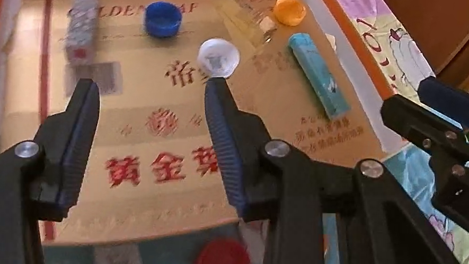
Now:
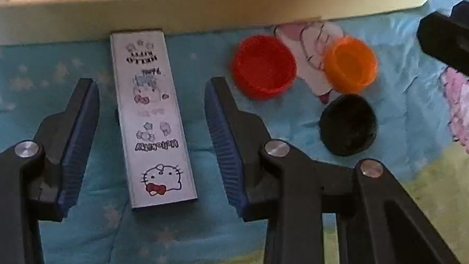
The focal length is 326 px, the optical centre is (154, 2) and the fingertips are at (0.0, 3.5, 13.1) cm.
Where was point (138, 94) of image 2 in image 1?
out of view
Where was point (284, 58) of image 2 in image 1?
[242, 255]
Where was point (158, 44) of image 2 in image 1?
[132, 256]
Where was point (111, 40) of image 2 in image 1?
[93, 251]
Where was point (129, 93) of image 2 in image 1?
out of view
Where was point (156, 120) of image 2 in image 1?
out of view
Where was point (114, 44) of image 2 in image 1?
[96, 254]
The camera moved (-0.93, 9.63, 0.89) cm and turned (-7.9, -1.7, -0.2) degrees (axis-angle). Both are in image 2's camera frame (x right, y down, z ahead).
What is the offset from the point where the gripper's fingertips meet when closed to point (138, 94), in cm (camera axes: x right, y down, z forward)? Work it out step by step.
Match in image 1: out of view, so can't triangulate
Estimated depth ≈ 12.8 cm
Right of the camera = (x − centre x) × depth / focal length = (138 − 154) × 12.8 / 326 = -0.6 cm
Down from the camera = (y − centre y) × depth / focal length = (94 − 2) × 12.8 / 326 = 3.6 cm
Offset = (right, down, depth) − fingertips = (-0.6, 3.6, 12.8) − (0.0, 3.5, 13.1) = (-0.6, 0.1, -0.3) cm
Is that point where the fingertips would close? yes
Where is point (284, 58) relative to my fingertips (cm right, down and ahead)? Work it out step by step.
Match in image 1: (242, 255)
Lens distortion: too large to triangulate
Estimated depth ≈ 14.6 cm
Right of the camera ≈ 6.2 cm
Down from the camera ≈ 2.6 cm
Offset = (right, down, depth) − fingertips = (6.2, 2.6, 14.6) − (0.0, 3.5, 13.1) = (6.2, -0.9, 1.5) cm
Is that point where the fingertips would close? no
